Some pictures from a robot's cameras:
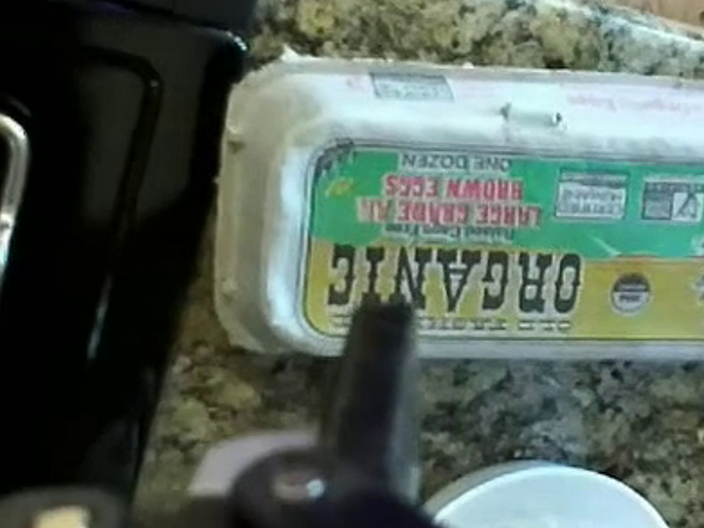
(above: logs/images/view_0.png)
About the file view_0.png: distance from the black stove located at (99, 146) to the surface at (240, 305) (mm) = 76
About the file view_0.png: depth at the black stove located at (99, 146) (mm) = 476
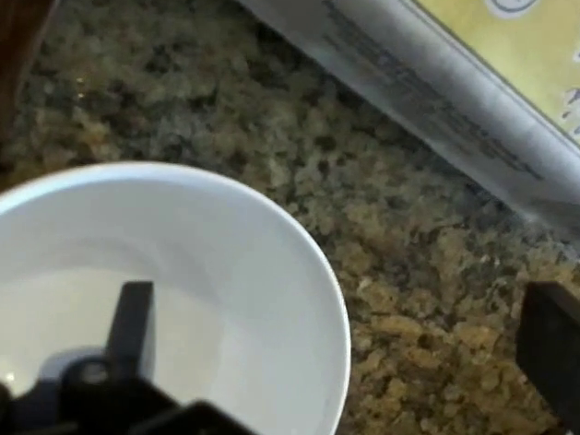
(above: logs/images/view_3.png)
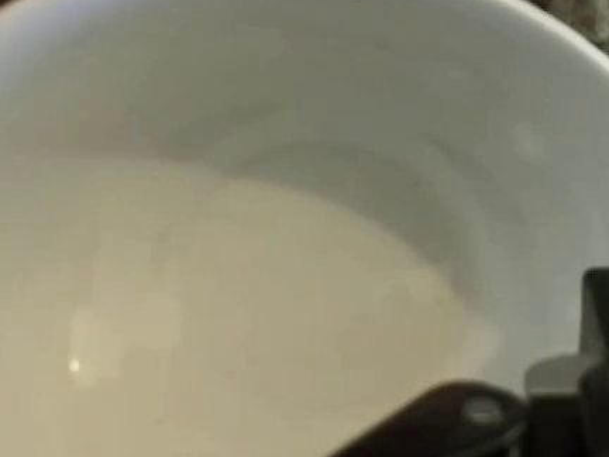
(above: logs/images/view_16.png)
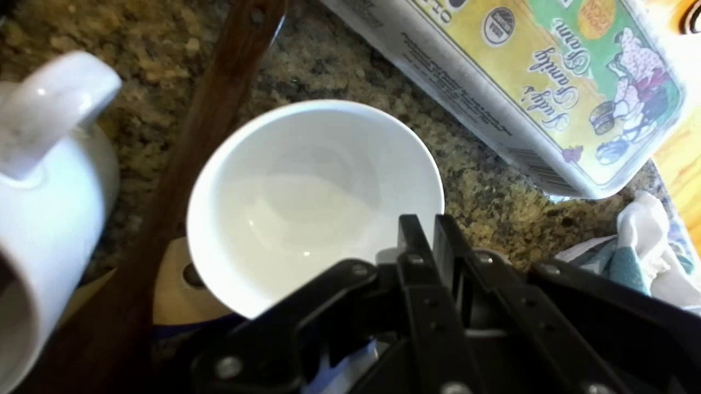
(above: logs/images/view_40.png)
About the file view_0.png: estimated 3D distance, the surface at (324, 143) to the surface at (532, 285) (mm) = 90
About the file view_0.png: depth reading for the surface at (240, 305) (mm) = 460
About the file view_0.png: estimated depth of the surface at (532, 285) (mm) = 463
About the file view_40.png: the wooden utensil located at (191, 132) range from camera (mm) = 211
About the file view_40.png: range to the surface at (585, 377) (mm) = 72
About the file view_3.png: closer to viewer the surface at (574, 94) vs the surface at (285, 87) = surface at (574, 94)
